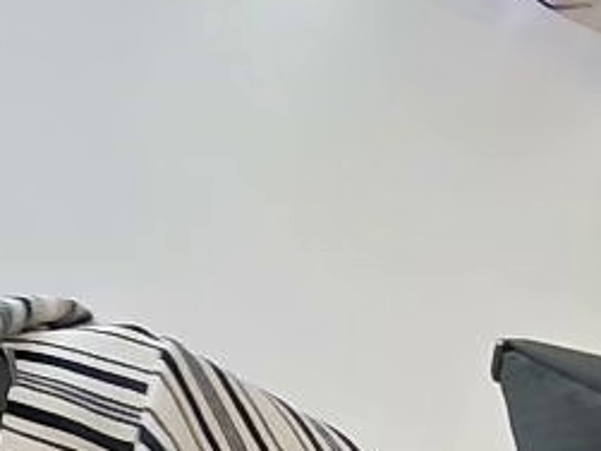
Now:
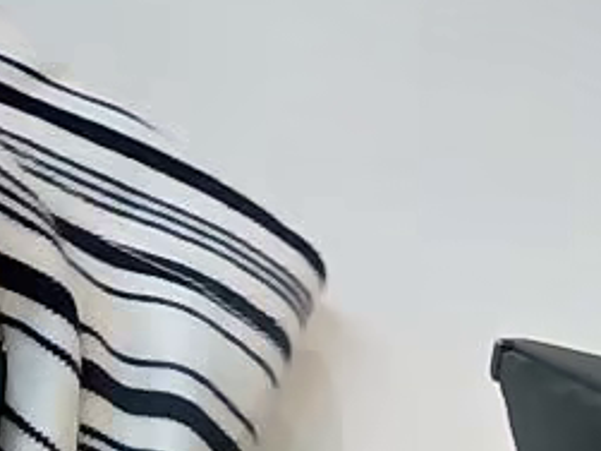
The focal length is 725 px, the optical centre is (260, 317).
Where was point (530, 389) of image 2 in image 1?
on the gripper
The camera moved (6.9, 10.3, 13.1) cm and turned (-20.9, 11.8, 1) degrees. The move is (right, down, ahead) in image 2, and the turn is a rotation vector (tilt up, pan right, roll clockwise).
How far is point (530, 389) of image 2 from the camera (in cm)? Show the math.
Match in image 1: it moves with the camera, so can't triangulate
Estimated depth ≈ 9.2 cm
